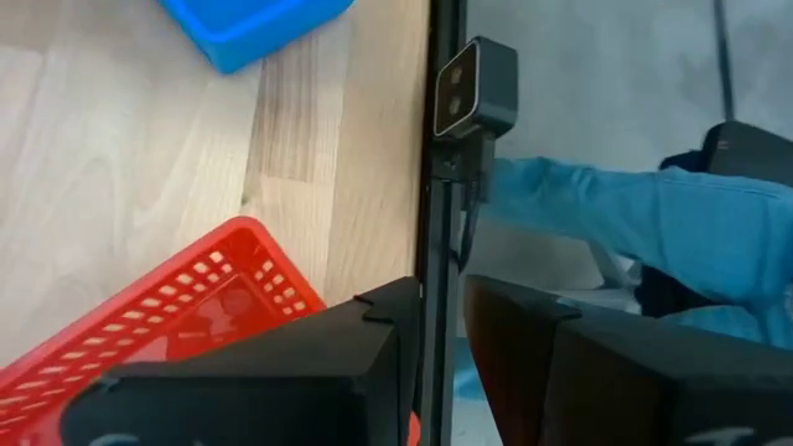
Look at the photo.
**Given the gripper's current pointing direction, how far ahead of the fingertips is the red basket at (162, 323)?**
Roughly 2.1 inches.

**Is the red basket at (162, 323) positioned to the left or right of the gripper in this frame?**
Left!

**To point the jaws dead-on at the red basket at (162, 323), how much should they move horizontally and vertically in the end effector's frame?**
4.5 inches to the left / 1.8 inches down.

